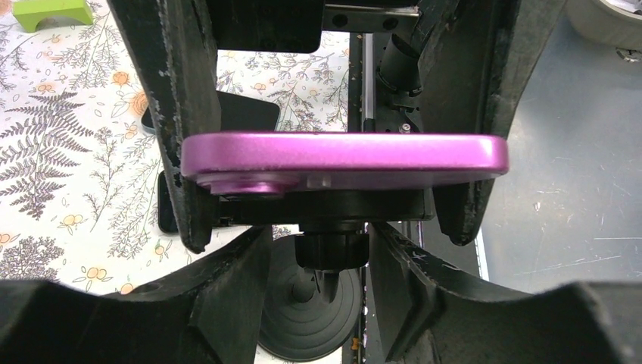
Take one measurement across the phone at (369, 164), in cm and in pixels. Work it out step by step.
True size ≈ 6.5 cm
Edge pixels: (181, 164), (508, 164)
Apparent size = 508 − 181 = 327 px
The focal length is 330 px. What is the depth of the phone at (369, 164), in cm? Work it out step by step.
Depth = focal length × true size / apparent size = 330 × 6.5 / 327 = 6.6 cm
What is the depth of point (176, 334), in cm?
5.3
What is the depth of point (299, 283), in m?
0.301
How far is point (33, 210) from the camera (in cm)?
31.1
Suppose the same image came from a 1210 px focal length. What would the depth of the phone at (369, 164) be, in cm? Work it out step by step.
Depth = focal length × true size / apparent size = 1210 × 6.5 / 327 = 24.1 cm
